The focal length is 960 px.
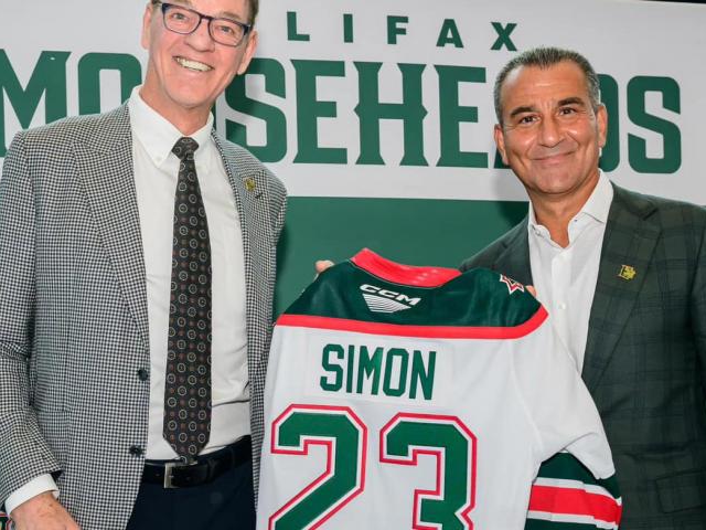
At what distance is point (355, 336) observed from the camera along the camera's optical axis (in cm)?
182

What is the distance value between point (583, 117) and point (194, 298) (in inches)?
35.1

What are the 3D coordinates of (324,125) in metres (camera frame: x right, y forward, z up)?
(-0.09, 3.13, 0.46)

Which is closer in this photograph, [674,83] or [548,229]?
[548,229]

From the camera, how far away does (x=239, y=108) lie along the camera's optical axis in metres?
3.08

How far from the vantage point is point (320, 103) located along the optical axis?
3.13 meters

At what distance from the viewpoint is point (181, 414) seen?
1.74 metres

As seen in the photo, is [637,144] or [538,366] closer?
[538,366]

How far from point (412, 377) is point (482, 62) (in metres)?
1.72

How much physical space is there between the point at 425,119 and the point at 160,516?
5.96 feet

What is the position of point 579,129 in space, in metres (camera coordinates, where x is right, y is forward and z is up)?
(0.47, 1.99, 0.28)

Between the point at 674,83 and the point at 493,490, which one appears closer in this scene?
the point at 493,490

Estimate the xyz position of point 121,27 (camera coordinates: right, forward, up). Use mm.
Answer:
(-729, 3044, 750)

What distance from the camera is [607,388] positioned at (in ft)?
6.13

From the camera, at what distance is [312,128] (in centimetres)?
312

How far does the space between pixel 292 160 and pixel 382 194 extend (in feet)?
1.03

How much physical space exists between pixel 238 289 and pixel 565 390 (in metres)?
0.65

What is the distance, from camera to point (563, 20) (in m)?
3.30

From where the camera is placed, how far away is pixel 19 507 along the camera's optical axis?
1609mm

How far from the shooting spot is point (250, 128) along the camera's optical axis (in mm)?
3086

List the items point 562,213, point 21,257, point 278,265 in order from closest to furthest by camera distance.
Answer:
point 21,257
point 562,213
point 278,265

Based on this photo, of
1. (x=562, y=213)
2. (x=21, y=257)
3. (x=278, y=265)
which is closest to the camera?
(x=21, y=257)

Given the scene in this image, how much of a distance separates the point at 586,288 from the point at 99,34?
5.98 ft
